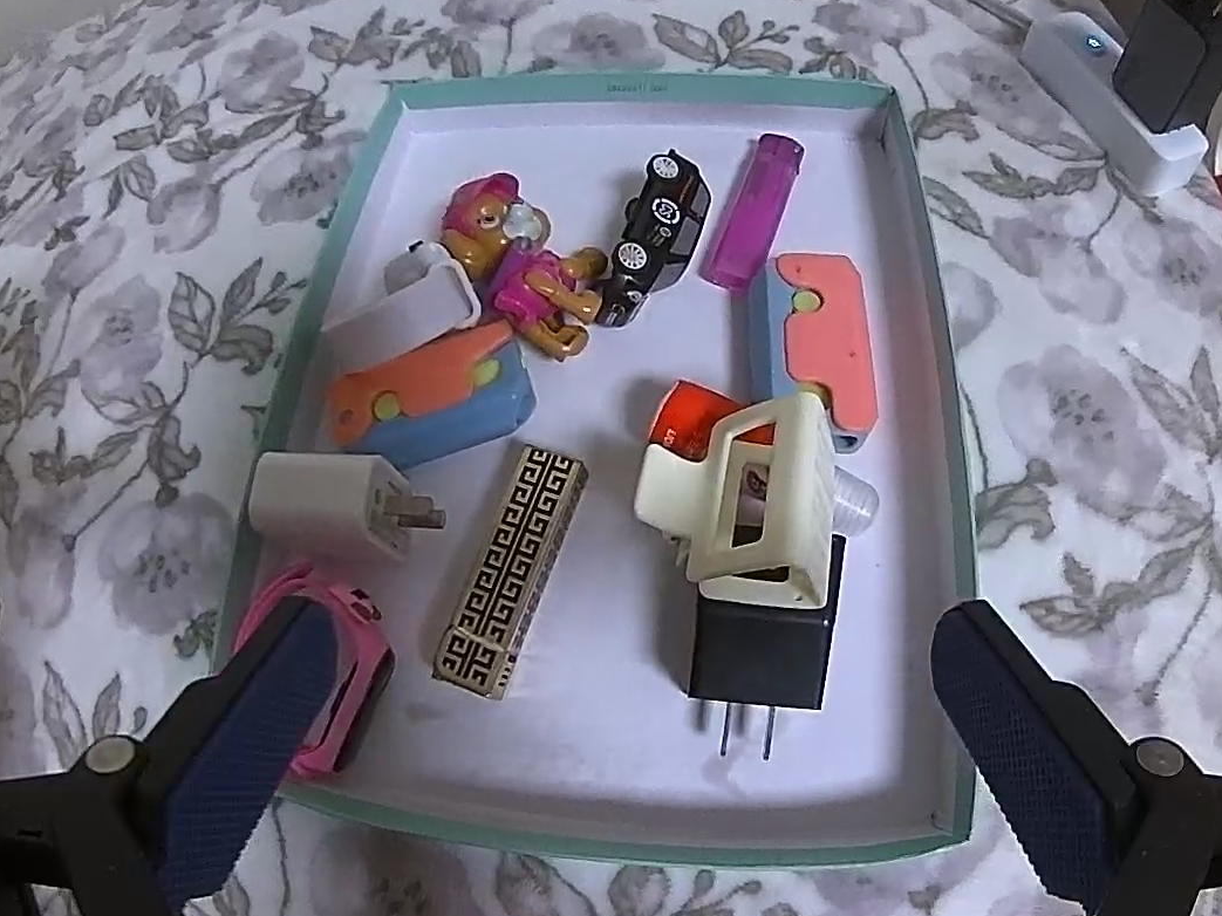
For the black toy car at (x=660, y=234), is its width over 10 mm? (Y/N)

Y

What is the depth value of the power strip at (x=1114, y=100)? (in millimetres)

279 mm

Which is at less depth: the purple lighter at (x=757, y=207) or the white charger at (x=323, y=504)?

the white charger

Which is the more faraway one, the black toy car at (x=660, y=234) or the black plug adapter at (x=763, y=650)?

the black toy car

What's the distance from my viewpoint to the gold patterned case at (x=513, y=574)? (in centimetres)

20.9 cm

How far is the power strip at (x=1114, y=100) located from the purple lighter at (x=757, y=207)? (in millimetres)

207 mm

